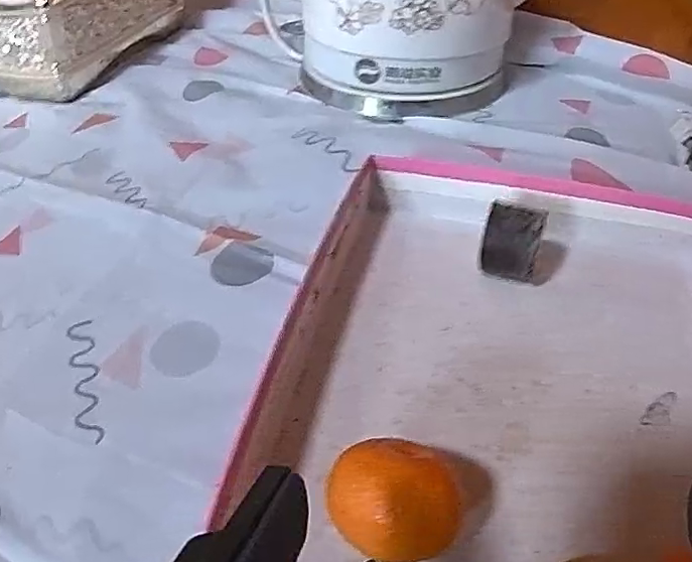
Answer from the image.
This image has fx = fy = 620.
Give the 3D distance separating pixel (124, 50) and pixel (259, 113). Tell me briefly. The actual distance between pixel (124, 50) and pixel (259, 113) is close to 0.181 metres.
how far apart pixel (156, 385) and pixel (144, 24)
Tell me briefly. Taking depth into account, pixel (156, 385) and pixel (144, 24) are 0.381 metres apart.
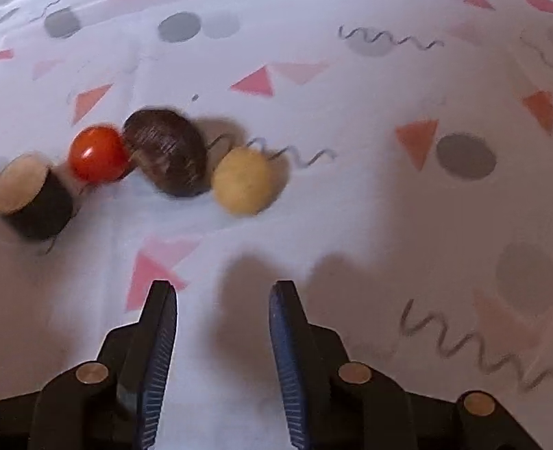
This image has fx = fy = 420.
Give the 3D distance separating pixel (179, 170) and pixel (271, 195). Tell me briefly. The actual distance between pixel (179, 170) and pixel (271, 195) is close to 0.041 metres.
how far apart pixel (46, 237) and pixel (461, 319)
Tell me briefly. Taking depth into account, pixel (46, 237) and pixel (461, 319) are 0.181 metres apart.
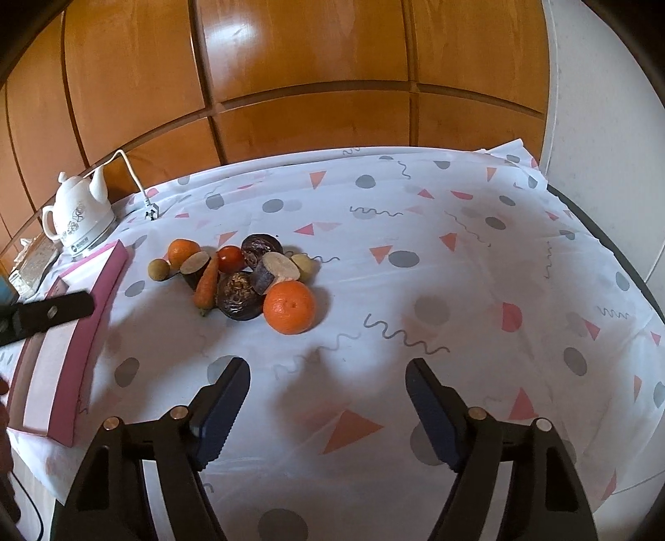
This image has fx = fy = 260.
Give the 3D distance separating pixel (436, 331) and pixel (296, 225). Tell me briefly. The actual distance between pixel (436, 331) and pixel (296, 225) is close to 0.205 metres.
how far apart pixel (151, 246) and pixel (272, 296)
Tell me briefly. Taking depth into account, pixel (151, 246) and pixel (272, 296) are 0.254 metres apart.
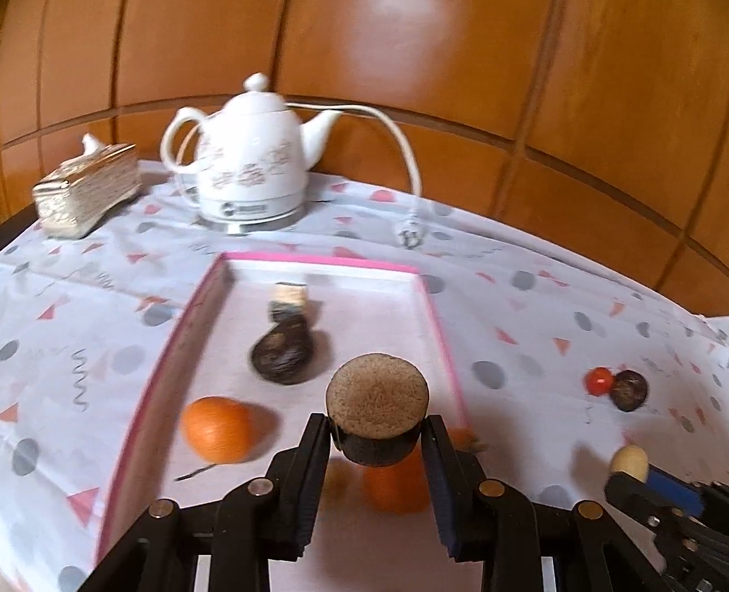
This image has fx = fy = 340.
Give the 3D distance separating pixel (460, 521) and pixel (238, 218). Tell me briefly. The actual distance between pixel (460, 521) and pixel (238, 218) is close to 0.394 metres.
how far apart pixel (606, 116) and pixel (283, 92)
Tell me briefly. Taking depth into account, pixel (606, 116) and pixel (283, 92) are 0.495 metres apart.
